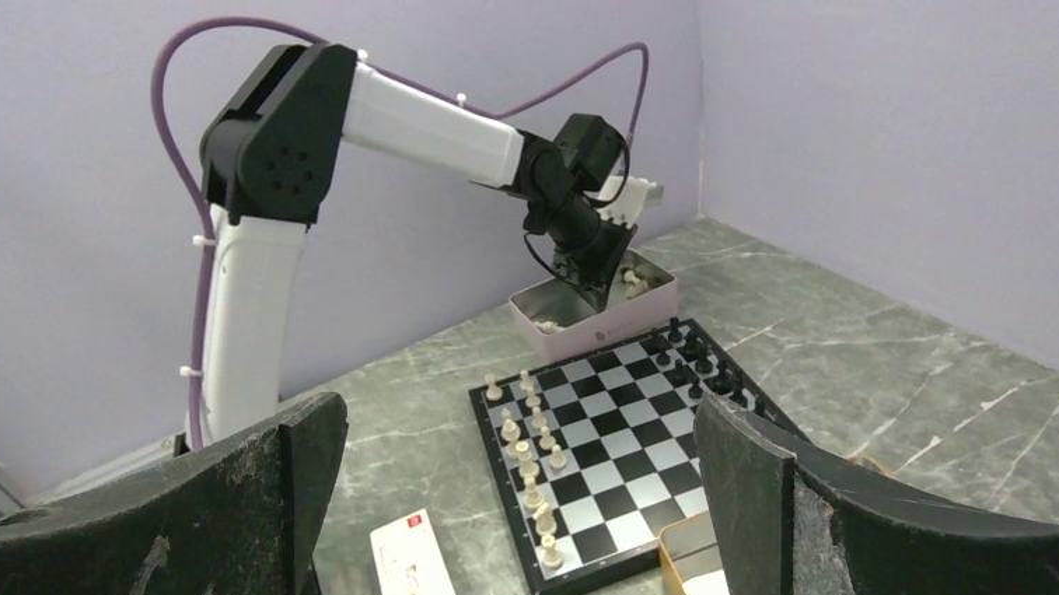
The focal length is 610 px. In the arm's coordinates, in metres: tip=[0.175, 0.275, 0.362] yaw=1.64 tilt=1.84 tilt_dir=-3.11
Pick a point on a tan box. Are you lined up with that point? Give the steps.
Tan box: pixel (689, 559)
Spot straight below the gripper: below the image
Offset right in the image ≈ 0.071 m
Offset up in the image ≈ 0.190 m
Image right, in the arm's axes = (cos(yaw), sin(yaw)) = (cos(1.64), sin(1.64)) = (-0.069, 0.998)
Image up, in the arm's axes = (-sin(yaw), cos(yaw)) = (-0.998, -0.069)
Move = offset right × image right + offset up × image up = 0.071 × (-0.069, 0.998) + 0.190 × (-0.998, -0.069) = (-0.195, 0.058) m
Target = tip + move = (0.175, 0.275) + (-0.195, 0.058) = (-0.020, 0.333) m
Distance to move = √((-0.195)² + 0.058²) = 0.203 m
Lined up (within 0.02 m)? 0.203 ≥ 0.02, so no
